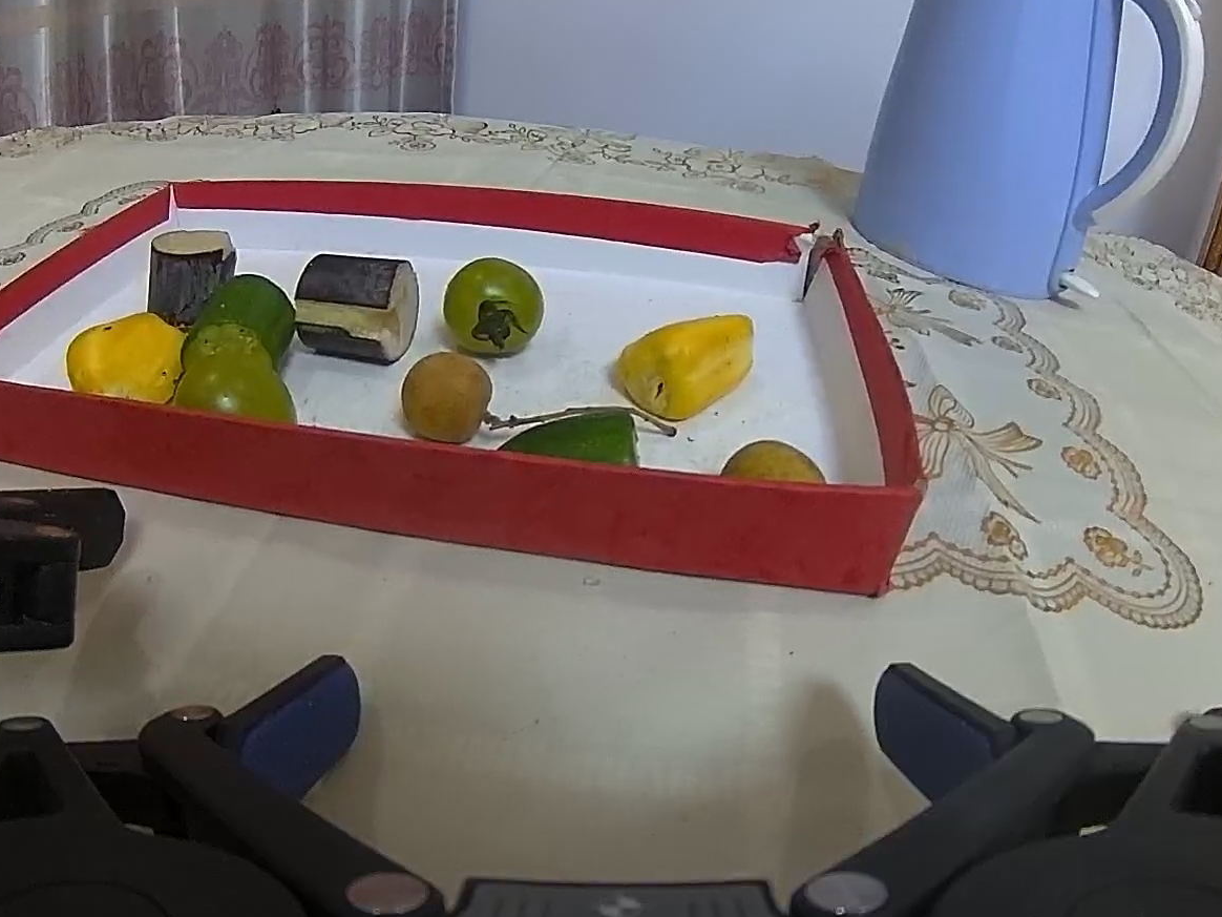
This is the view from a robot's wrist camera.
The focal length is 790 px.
Suppose the blue kettle and the yellow fruit at (129, 359) were shifted, keeping their distances from the camera, so it looked straight through both. Which would be at the back, the blue kettle or the yellow fruit at (129, 359)?
Answer:
the blue kettle
If the yellow fruit at (129, 359) were slid sideways to the farther side edge of the photo, which edge would it reach, left or right?
Answer:
right
If a cloth were dragged sideways across the view toward the right, which would be the final one it met, the blue kettle or the yellow fruit at (129, 359)?
Answer:
the blue kettle
With image rows numbered from the top starting at zero, is the row number of the blue kettle larger than that of the yellow fruit at (129, 359)?
Answer:
no
Moving at the same steady speed straight from the camera, which could the gripper reach first, the green tomato at (491, 303) or the blue kettle?
Answer:
the green tomato
From which side of the photo should a sideways-moving cover start so that the blue kettle stays visible longer than the green tomato at (491, 303), left or right?
Answer:
left
